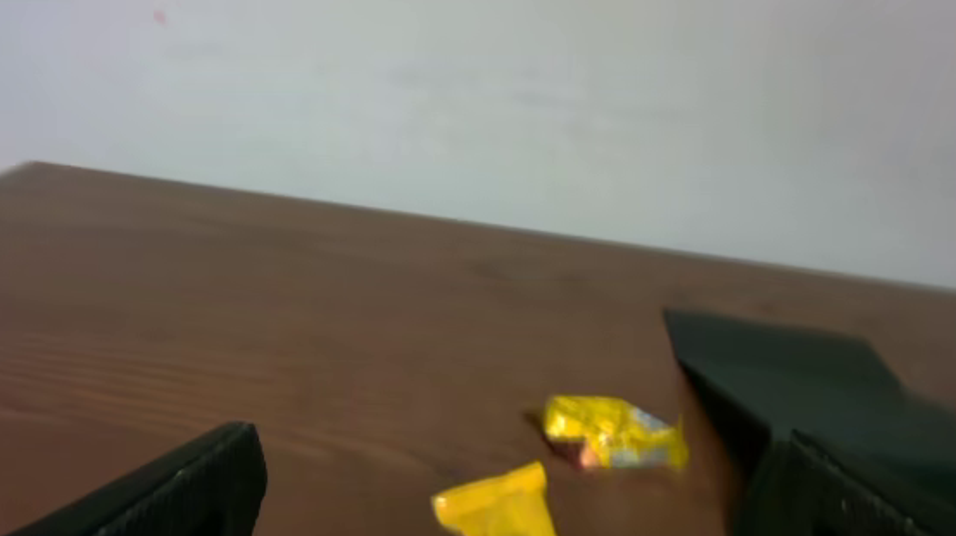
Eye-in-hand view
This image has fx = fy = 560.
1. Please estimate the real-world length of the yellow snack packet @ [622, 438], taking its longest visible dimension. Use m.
It's 0.089 m long.
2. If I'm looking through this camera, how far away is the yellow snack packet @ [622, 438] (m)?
Maybe 0.350 m.
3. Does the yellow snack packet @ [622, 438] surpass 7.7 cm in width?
Nope
